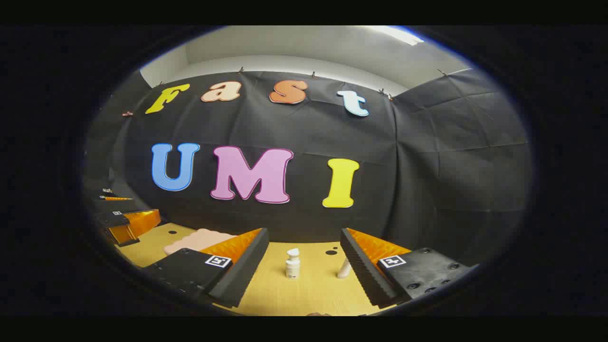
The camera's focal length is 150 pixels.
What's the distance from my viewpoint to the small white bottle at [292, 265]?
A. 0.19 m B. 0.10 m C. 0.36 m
C
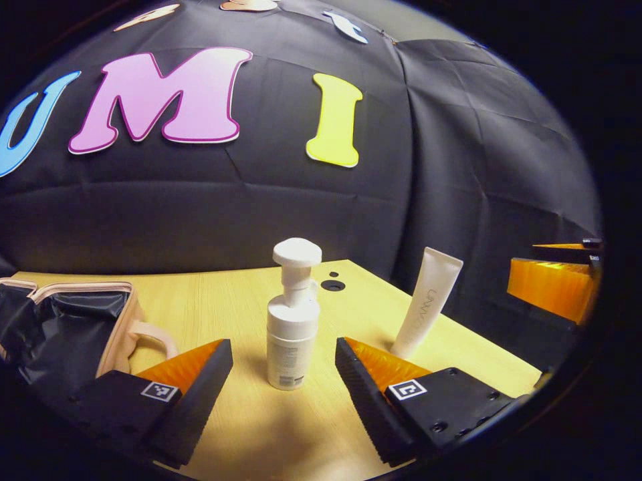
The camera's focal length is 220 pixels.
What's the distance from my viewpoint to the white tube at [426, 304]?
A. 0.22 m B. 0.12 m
A
